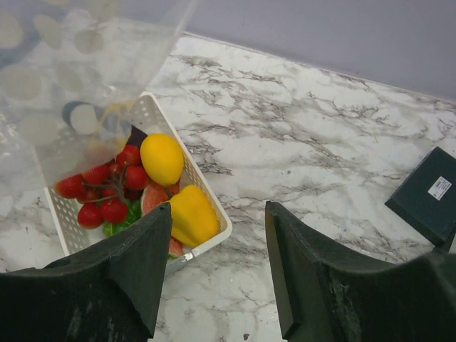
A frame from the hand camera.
(1) Is the round yellow fruit beyond where the jaws end up after a 10 cm advance along their pointing direction? Reply YES or NO.
Solution: YES.
(2) Camera distance of the white basket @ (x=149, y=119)?
Solution: I'd say 53.1 cm.
(3) left/right distance from the fingertips to the white basket
Solution: Approximately 14.5 cm left.
(4) For the next grasp on the yellow bell pepper @ (x=195, y=222), shift left or shift right?
Solution: Left!
(5) Approach-axis distance from fingertips to the yellow bell pepper @ (x=195, y=222), please.
Solution: The yellow bell pepper @ (x=195, y=222): 12.2 cm.
